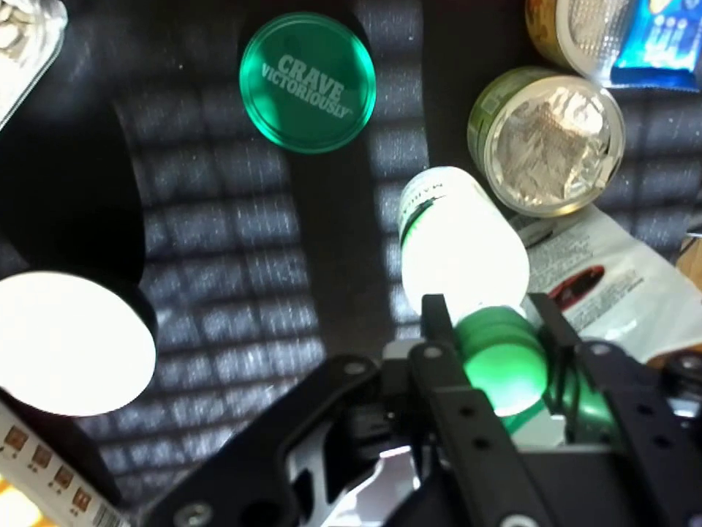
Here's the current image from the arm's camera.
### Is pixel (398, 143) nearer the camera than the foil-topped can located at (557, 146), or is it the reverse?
foil-topped can located at (557, 146)

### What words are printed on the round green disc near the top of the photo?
Crave Victoriously

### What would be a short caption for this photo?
Gripper reaching for a green-capped bottle

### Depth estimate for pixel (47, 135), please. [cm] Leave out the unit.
38.1

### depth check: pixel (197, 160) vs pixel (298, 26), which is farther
pixel (197, 160)

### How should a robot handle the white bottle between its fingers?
Grip it gently around its sides

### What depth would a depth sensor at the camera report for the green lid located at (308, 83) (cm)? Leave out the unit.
35.4

